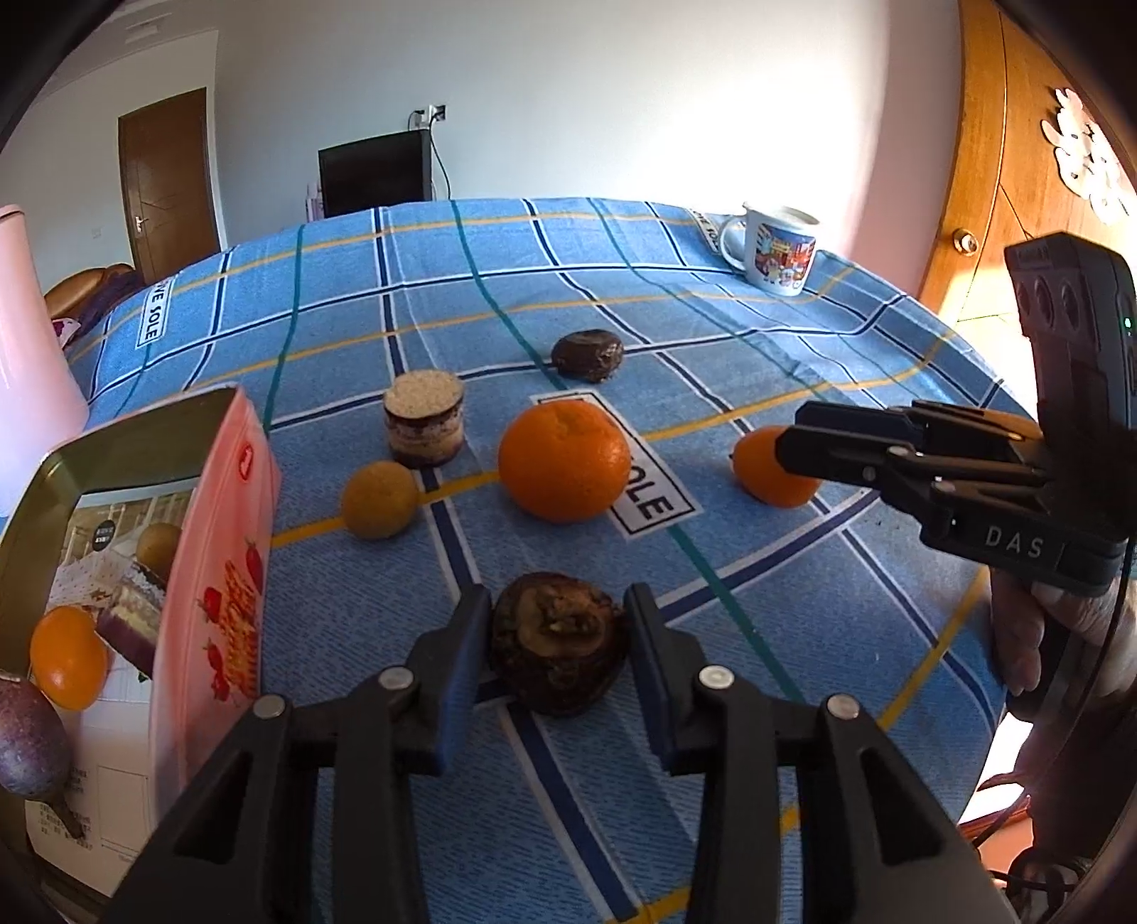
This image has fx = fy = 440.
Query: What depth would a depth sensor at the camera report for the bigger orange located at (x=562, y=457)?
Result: 14.1 cm.
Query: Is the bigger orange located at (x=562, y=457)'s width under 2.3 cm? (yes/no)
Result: No.
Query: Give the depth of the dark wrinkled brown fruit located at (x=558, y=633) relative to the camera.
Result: 10.4 cm.
